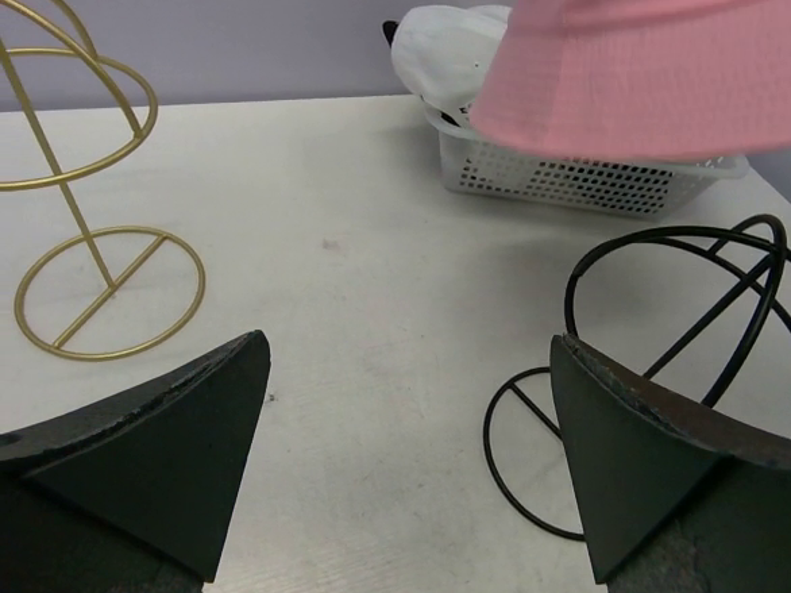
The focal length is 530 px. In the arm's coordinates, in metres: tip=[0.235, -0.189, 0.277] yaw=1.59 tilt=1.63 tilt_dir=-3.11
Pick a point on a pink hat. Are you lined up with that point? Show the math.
Pink hat: at (675, 47)
Where the gripper would land if lowered vertically: (349, 578)
Error right in the picture ≈ 0.099 m
Error up in the picture ≈ 0.132 m
Picture right, in the arm's axes = (cos(yaw), sin(yaw)) = (cos(1.59), sin(1.59)) = (-0.019, 1.000)
Picture up, in the arm's axes = (-sin(yaw), cos(yaw)) = (-1.000, -0.019)
Move = error right * picture right + error up * picture up = 0.099 * (-0.019, 1.000) + 0.132 * (-1.000, -0.019) = (-0.134, 0.096) m
Target = tip + move = (0.235, -0.189) + (-0.134, 0.096) = (0.101, -0.093) m
Distance to move = sqrt((-0.134)^2 + 0.096^2) = 0.165 m
Lined up (within 0.02 m)? 0.165 >= 0.02, so no
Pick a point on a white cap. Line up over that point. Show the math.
White cap: at (454, 53)
Where the gripper would land if lowered vertically: (349, 578)
Error right in the picture ≈ 0.036 m
Error up in the picture ≈ 0.384 m
Picture right, in the arm's axes = (cos(yaw), sin(yaw)) = (cos(1.59), sin(1.59)) = (-0.019, 1.000)
Picture up, in the arm's axes = (-sin(yaw), cos(yaw)) = (-1.000, -0.019)
Move = error right * picture right + error up * picture up = 0.036 * (-0.019, 1.000) + 0.384 * (-1.000, -0.019) = (-0.385, 0.029) m
Target = tip + move = (0.235, -0.189) + (-0.385, 0.029) = (-0.150, -0.160) m
Distance to move = sqrt((-0.385)^2 + 0.029^2) = 0.386 m
Lined up before moving (within 0.02 m)? 0.386 >= 0.02, so no
